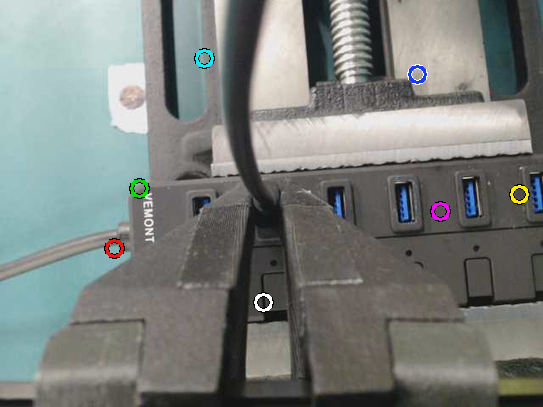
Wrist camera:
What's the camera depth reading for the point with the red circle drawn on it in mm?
Roughly 231 mm
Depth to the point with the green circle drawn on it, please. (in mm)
Roughly 174 mm
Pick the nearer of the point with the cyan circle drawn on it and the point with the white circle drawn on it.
The point with the white circle drawn on it
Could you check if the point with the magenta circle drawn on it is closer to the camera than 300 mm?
Yep
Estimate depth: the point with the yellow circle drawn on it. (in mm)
Roughly 171 mm
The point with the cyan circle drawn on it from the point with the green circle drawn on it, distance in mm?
Roughly 81 mm
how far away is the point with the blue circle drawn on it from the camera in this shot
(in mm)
Roughly 202 mm
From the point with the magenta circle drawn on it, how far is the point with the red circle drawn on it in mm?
Roughly 134 mm
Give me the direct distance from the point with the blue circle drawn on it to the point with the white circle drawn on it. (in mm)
Roughly 101 mm
